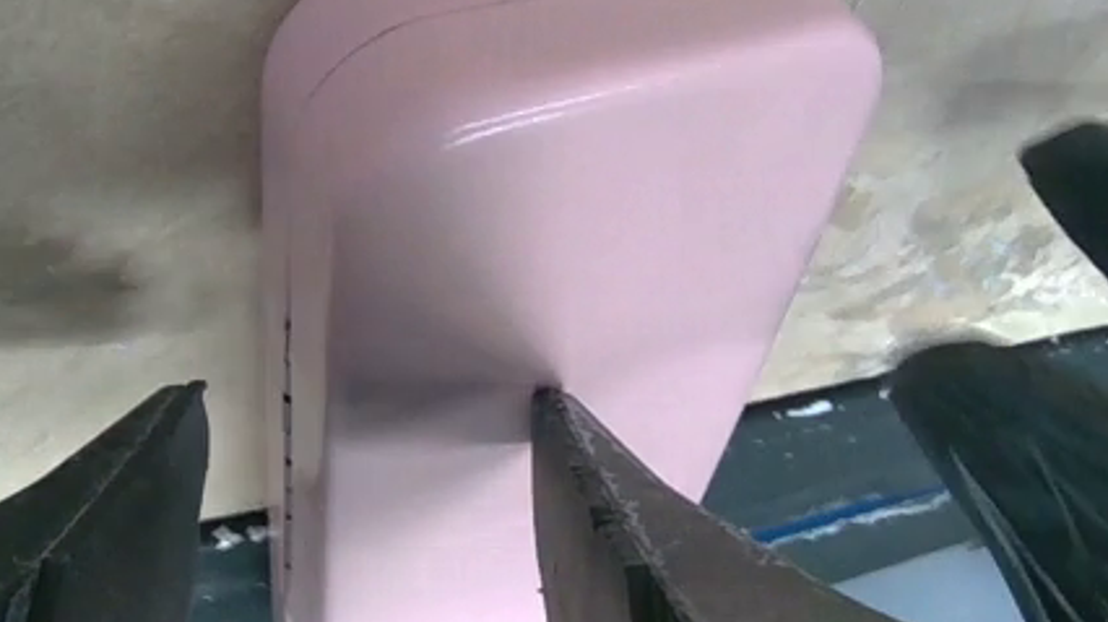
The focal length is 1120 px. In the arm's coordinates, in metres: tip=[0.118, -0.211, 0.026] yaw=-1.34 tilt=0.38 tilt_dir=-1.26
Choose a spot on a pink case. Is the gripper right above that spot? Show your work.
Pink case: at (573, 97)
Going straight down, the gripper lands at: (365, 406)
Offset right in the image ≈ 0.021 m
Offset up in the image ≈ 0.054 m
Image right, in the arm's axes = (cos(yaw), sin(yaw)) = (cos(-1.34), sin(-1.34)) = (0.229, -0.973)
Image up, in the arm's axes = (-sin(yaw), cos(yaw)) = (0.973, 0.229)
Move = offset right * image right + offset up * image up = 0.021 * (0.229, -0.973) + 0.054 * (0.973, 0.229) = (0.057, -0.008) m
Goal = tip + move = (0.118, -0.211) + (0.057, -0.008) = (0.175, -0.219) m
Length of the move = sqrt(0.057^2 + (-0.008)^2) = 0.058 m
Lined up (within 0.02 m)? 0.058 >= 0.02, so no
